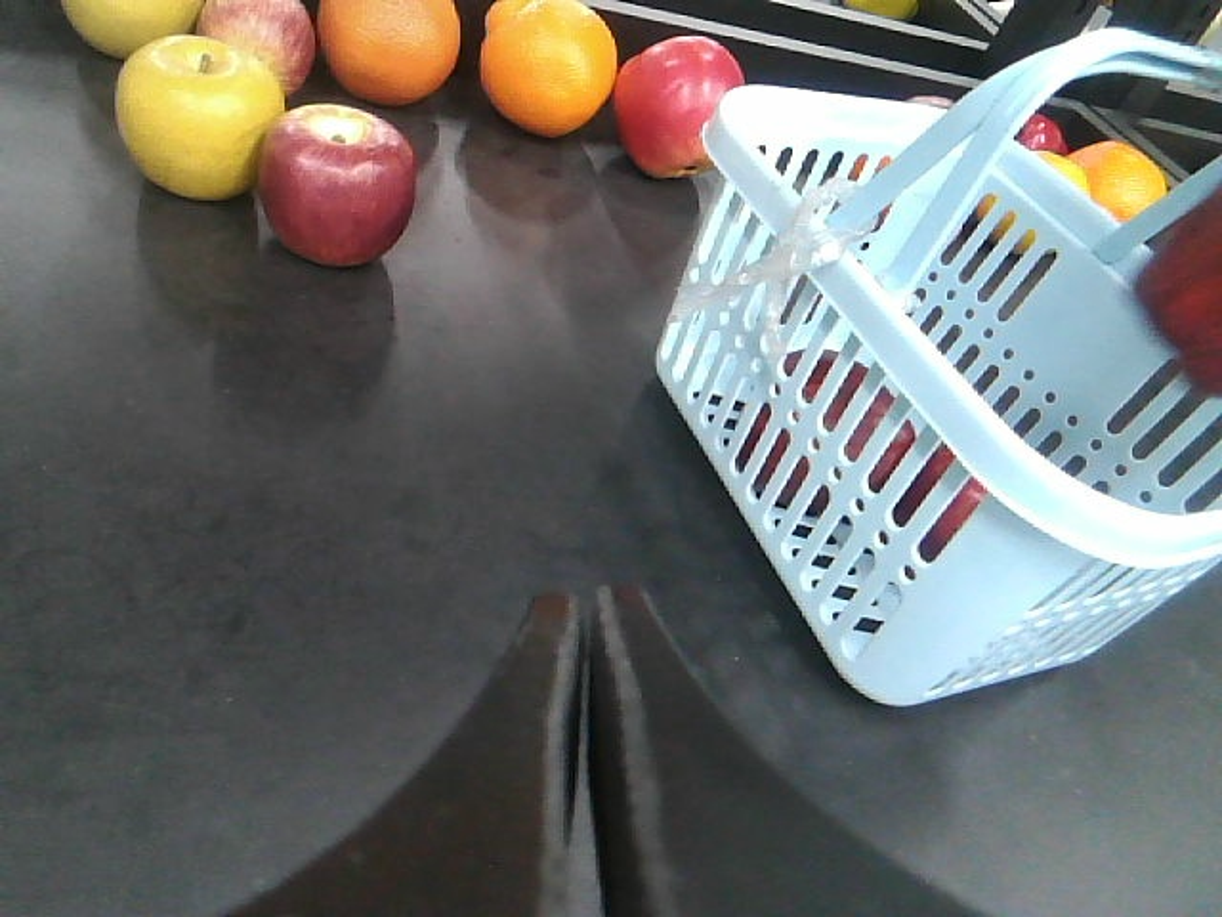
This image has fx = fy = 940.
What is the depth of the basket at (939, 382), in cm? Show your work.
Physical size ≈ 23.1 cm
Opposite edges: (939, 109), (939, 698)
Apparent size = 698 − 109 = 589 px
Depth = focal length × physical size ÷ apparent size = 940 × 23.1 ÷ 589 = 36.9 cm
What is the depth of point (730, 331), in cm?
43.2
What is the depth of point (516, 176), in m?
0.644
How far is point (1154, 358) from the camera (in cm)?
44.1
